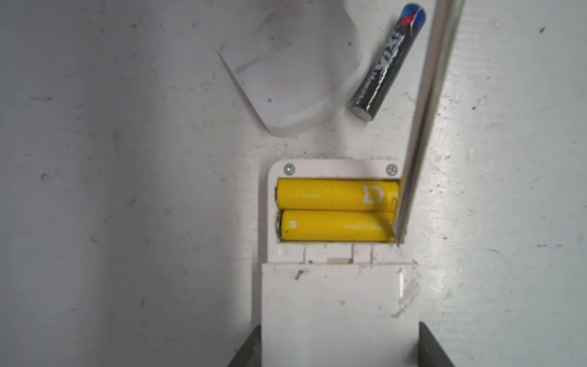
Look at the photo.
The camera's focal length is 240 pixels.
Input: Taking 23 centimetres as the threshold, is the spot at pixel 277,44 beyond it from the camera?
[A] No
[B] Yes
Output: [A]
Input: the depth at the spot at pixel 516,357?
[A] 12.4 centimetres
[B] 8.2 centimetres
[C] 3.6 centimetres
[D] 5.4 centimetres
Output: [B]
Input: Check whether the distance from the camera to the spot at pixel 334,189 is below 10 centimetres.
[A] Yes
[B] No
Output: [A]
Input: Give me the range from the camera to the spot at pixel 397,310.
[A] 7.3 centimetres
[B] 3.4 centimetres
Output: [A]
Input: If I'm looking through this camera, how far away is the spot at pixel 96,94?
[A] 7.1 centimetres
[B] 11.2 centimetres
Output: [B]
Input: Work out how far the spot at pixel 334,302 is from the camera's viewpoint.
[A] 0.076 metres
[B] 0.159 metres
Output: [A]
